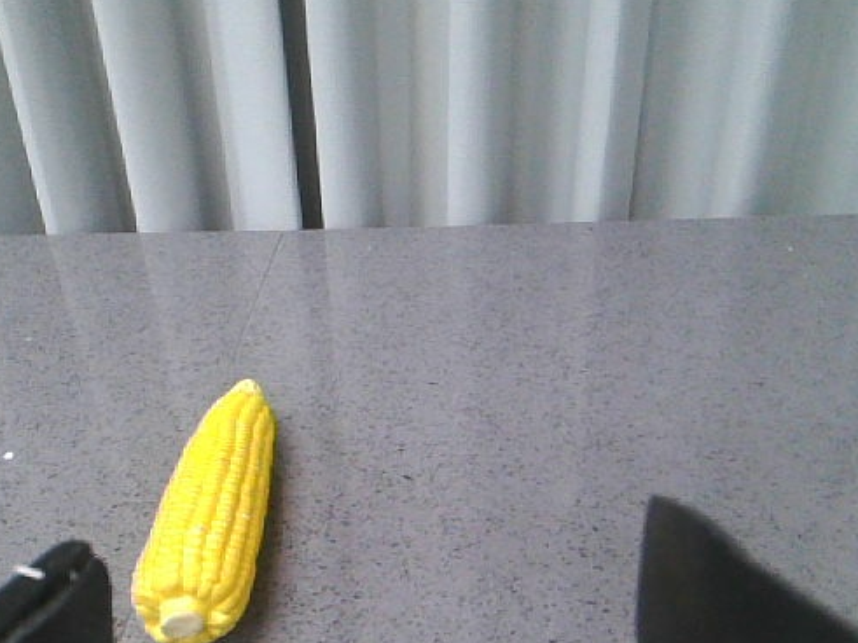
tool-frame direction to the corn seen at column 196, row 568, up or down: Down.
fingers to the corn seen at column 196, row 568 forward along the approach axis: 7.9 in.
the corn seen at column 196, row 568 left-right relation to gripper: Left.
